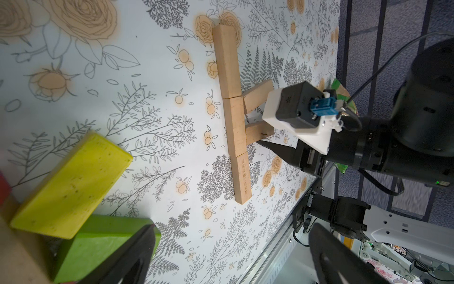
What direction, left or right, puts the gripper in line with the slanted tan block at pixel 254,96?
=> Right
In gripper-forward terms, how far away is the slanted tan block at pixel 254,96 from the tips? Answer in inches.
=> 6.8 inches
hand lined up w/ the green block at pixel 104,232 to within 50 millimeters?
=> No
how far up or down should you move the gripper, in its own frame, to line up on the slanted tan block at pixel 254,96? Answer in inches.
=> Up: 1.5 inches
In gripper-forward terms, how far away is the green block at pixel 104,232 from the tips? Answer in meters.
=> 0.012 meters
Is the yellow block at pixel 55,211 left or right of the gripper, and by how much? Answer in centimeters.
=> Left: 10.2 centimeters
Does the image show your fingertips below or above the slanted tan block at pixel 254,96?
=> Below
